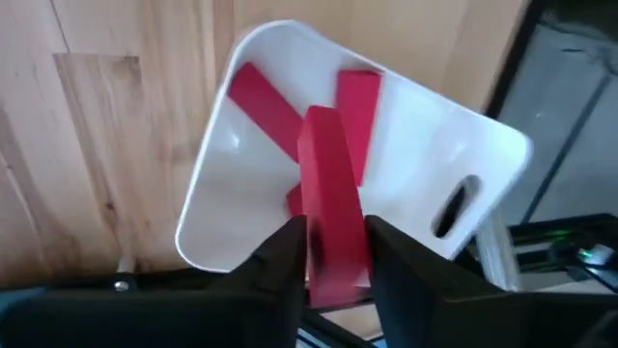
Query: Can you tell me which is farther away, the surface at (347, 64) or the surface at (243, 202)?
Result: the surface at (243, 202)
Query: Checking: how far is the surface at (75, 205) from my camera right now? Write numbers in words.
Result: nine inches
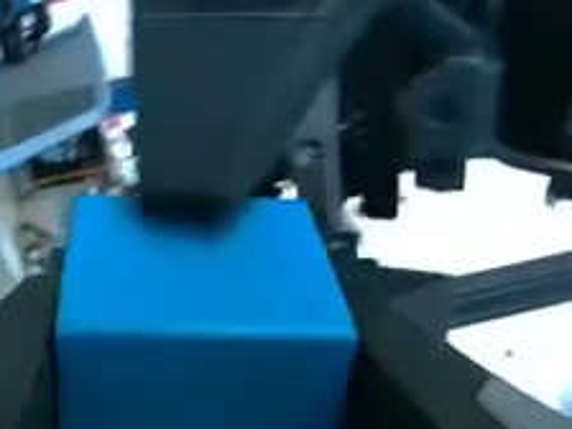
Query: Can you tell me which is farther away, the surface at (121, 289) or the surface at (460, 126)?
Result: the surface at (460, 126)
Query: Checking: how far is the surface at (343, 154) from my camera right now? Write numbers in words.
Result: seven inches
